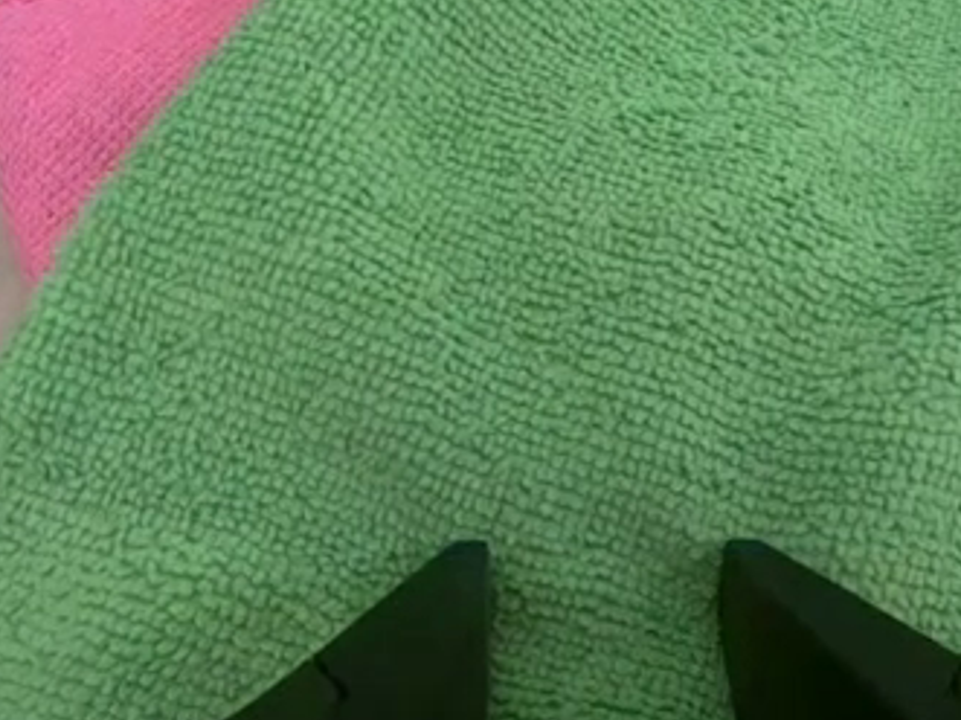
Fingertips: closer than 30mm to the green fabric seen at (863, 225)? No.
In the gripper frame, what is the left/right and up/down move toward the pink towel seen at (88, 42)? Left 77mm, up 59mm.
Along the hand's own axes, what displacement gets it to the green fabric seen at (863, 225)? Right 34mm, up 36mm, forward 30mm.
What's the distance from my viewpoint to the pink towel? 141mm.
